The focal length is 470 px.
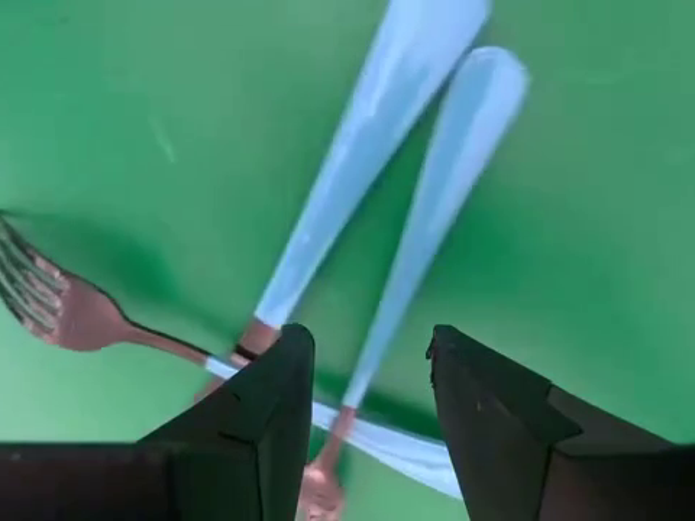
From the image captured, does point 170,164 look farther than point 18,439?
No

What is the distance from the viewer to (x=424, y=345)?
0.462ft

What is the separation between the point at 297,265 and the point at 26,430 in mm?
120

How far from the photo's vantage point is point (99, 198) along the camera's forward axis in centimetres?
13.8

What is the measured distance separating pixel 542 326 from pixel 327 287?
63mm

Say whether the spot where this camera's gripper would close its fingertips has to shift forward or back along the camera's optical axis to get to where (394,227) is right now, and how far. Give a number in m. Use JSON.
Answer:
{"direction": "forward", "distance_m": 0.023}

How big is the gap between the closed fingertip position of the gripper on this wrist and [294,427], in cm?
3.8

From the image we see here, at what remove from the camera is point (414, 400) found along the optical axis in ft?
0.477

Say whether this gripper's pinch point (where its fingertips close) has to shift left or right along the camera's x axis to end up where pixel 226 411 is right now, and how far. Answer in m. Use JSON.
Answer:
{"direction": "left", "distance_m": 0.024}

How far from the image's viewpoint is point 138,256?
0.142 meters

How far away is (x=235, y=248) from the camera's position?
0.456 feet

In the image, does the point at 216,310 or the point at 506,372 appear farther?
the point at 216,310

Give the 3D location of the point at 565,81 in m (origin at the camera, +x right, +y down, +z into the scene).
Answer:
(0.055, -0.045, 0.119)

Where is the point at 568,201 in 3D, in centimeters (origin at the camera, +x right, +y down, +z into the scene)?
(5.9, -1.6, 12.6)

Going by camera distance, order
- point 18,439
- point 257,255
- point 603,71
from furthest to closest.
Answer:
1. point 18,439
2. point 257,255
3. point 603,71

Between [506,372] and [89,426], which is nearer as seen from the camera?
[506,372]

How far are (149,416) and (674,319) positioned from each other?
0.538 feet

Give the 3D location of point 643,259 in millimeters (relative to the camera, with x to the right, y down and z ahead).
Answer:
(80, 0, 128)

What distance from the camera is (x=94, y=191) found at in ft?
0.450

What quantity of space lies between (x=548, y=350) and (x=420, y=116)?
0.251 feet

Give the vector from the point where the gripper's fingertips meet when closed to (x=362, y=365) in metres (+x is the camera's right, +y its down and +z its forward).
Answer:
(-0.003, 0.012, 0.032)

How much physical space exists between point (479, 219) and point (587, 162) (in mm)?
30

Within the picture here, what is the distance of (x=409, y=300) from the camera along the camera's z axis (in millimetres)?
136

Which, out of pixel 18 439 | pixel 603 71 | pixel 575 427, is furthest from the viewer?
pixel 18 439

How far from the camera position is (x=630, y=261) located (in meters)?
0.128

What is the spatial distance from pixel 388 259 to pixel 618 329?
0.068 m

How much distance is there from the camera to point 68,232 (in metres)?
0.142
